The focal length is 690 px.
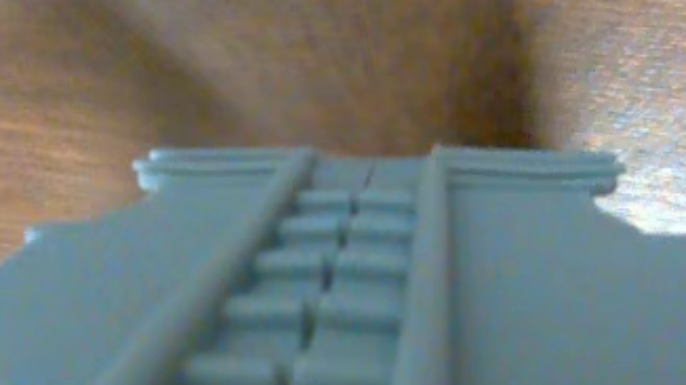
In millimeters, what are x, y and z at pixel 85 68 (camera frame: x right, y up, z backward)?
(-48, 23, -127)

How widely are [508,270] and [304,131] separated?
0.063 meters

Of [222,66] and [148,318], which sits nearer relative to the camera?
[148,318]

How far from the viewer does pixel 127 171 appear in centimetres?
13.2

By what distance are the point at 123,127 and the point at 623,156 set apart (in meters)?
0.090

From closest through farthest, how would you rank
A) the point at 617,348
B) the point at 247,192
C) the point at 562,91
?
the point at 617,348 → the point at 247,192 → the point at 562,91

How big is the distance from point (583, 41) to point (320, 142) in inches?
1.88

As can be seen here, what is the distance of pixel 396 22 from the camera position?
0.114m

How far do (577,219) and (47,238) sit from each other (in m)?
0.059

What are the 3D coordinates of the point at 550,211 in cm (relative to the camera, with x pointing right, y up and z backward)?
(2.5, -0.2, -8.1)

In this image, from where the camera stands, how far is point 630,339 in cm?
5.7

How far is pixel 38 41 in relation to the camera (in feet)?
0.414

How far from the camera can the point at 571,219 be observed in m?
0.079

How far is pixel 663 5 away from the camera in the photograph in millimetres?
106

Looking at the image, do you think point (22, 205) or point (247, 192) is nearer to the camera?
point (247, 192)

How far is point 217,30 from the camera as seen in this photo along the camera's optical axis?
0.393 feet

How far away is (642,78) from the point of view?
0.361 ft

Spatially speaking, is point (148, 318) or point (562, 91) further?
point (562, 91)

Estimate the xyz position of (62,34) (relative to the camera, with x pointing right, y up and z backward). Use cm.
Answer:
(-5.1, 2.9, -12.5)

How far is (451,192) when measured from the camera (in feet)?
0.278

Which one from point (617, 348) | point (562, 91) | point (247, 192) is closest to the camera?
point (617, 348)

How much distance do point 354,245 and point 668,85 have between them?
0.068 metres

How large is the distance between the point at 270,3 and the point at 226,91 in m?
0.018
